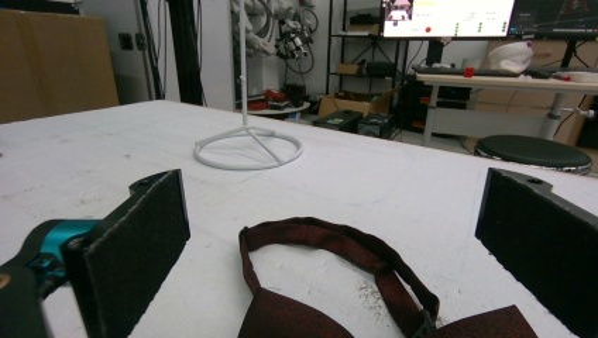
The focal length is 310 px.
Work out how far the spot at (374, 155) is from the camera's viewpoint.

The depth is 39.1 centimeters.

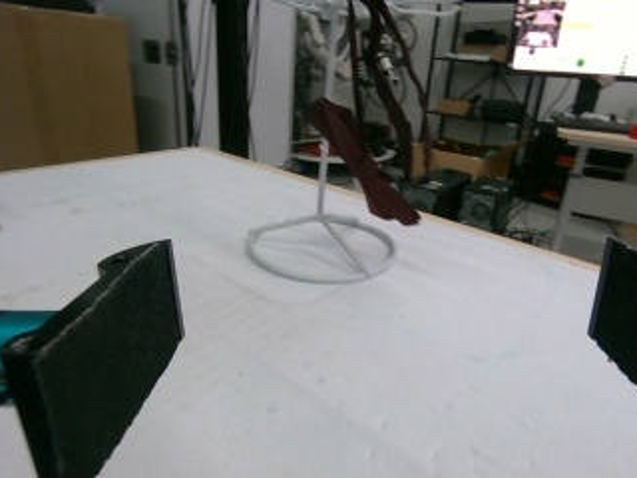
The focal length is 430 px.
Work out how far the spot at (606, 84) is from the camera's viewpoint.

The depth is 148.7 centimeters.

